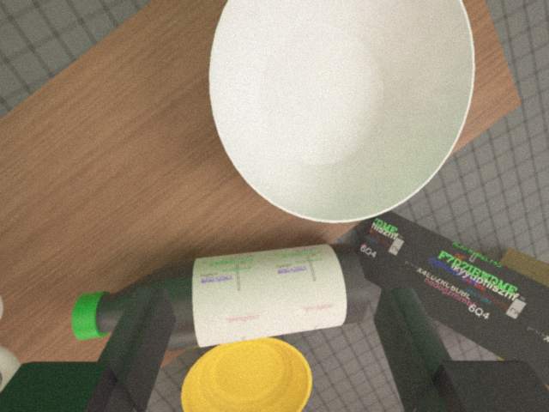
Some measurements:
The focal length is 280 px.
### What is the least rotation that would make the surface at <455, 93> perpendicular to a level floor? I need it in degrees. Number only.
14

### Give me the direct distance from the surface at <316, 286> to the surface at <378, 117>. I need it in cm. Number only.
13.3

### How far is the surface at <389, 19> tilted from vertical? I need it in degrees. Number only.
41

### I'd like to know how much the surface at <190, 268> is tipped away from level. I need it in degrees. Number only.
80

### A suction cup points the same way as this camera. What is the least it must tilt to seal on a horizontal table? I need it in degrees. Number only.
18

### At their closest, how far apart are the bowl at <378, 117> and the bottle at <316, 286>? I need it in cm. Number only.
3.1

